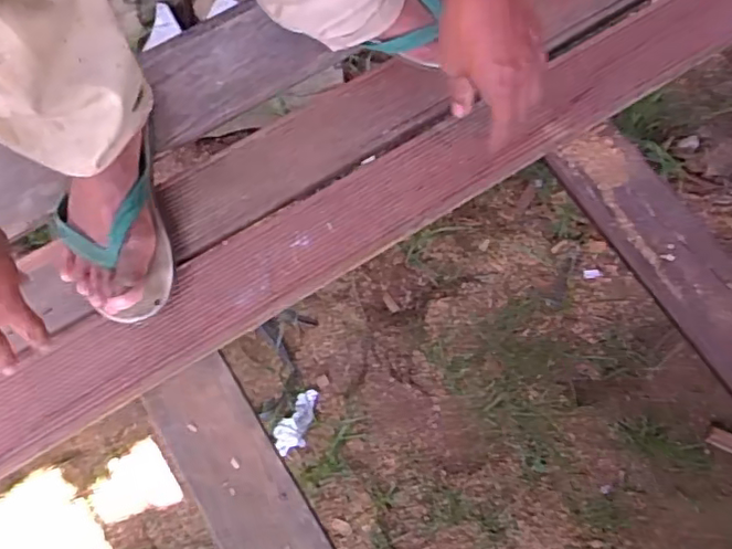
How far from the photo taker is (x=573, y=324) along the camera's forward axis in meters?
1.434

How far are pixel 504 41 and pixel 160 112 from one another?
15.70 inches

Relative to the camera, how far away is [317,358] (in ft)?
4.806

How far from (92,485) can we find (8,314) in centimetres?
103.1

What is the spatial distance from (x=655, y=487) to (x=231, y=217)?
3.614ft

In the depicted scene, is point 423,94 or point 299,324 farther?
point 299,324

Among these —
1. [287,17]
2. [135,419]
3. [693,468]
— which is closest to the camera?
[287,17]

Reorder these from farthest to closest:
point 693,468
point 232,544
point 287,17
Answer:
1. point 693,468
2. point 287,17
3. point 232,544

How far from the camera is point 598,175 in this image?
27.56 inches

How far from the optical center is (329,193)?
698 millimetres

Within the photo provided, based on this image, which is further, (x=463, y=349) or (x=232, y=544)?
(x=463, y=349)

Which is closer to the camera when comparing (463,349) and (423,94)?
(423,94)

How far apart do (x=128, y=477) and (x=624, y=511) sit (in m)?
1.057

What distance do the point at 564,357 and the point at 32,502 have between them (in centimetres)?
120.3

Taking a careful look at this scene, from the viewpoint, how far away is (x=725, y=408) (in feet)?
4.392

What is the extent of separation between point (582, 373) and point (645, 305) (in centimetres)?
21.8

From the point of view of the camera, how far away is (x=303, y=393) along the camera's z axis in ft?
4.593

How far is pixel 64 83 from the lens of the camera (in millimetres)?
569

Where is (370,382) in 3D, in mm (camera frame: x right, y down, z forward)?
(12, 243, 1432)

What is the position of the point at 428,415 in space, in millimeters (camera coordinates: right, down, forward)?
(140, 312, 1398)

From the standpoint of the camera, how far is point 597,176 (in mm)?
700

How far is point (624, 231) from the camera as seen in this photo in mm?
673

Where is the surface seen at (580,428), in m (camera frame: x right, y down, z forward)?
(0.467, 0.334, 1.354)
